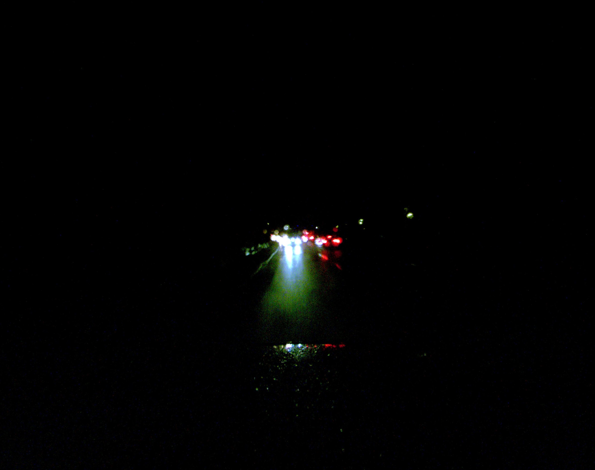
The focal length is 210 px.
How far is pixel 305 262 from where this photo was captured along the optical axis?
41.3 ft

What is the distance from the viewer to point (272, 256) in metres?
15.7

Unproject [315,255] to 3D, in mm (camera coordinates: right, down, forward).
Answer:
(1210, 1378, 15441)

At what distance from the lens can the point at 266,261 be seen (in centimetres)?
1271

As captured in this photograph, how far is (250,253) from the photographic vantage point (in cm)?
1553

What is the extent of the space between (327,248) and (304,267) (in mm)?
10682

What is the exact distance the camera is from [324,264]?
10981 millimetres

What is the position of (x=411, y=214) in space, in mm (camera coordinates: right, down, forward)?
(34014, -6972, 62899)

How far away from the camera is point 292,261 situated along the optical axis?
13.2 m

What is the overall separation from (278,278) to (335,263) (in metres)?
3.72

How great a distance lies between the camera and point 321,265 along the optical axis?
35.2 ft

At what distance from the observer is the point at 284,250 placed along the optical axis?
77.9ft

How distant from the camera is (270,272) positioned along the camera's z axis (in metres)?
9.69

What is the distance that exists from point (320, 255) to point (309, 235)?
27.1 meters

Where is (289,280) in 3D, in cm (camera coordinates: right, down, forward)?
(-36, 160, 771)
